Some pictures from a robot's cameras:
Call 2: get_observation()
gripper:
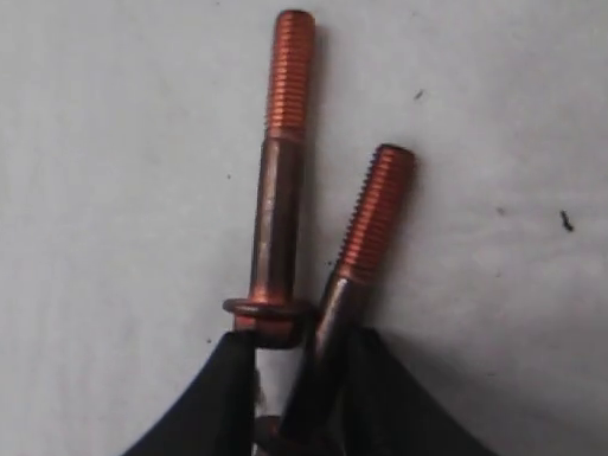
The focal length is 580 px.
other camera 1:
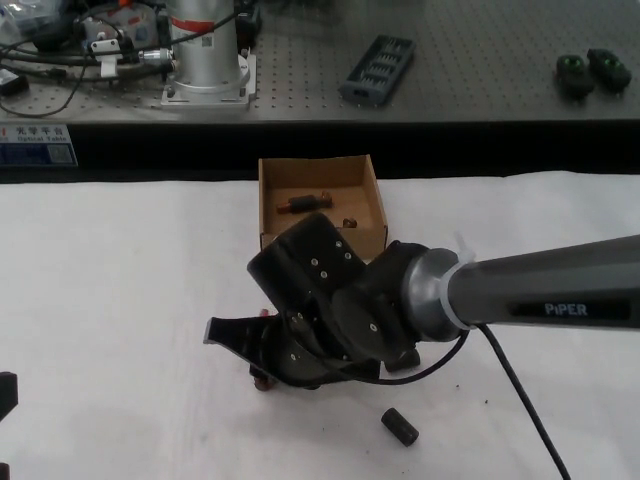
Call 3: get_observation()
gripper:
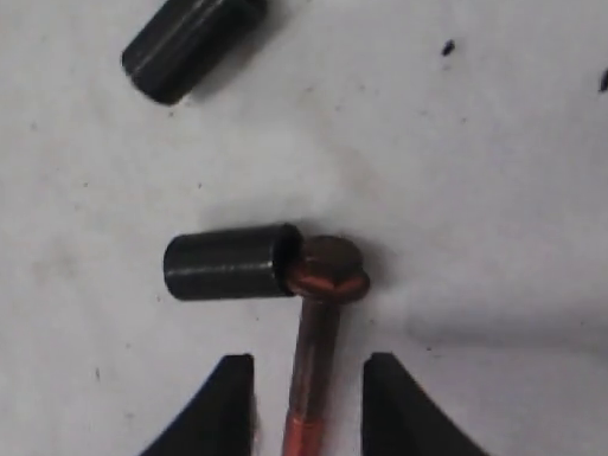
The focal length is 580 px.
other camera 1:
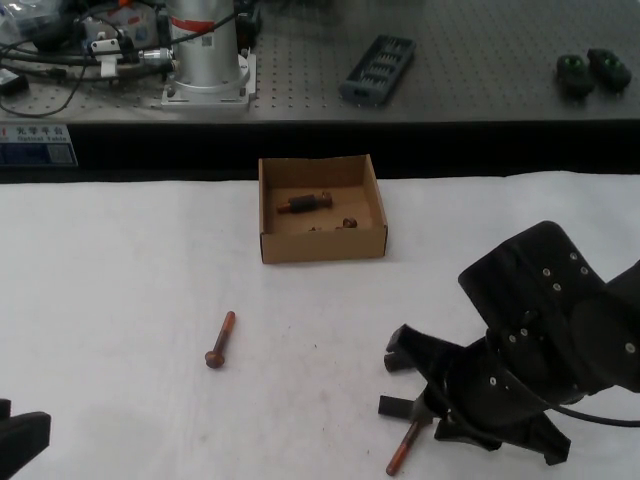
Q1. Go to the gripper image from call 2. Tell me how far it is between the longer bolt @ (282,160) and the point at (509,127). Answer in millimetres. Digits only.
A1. 45

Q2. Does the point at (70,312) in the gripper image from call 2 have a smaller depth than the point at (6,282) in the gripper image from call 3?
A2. Yes.

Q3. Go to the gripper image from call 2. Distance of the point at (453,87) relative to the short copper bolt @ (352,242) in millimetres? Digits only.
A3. 38

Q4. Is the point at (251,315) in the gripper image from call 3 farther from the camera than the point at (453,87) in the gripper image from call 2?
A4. Yes.

